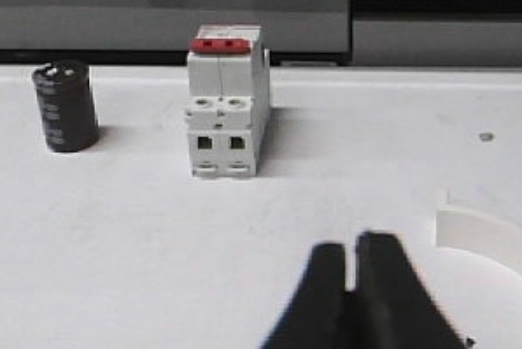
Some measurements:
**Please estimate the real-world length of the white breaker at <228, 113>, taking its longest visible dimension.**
Around 8.4 cm

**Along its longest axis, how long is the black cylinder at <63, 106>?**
Around 5.3 cm

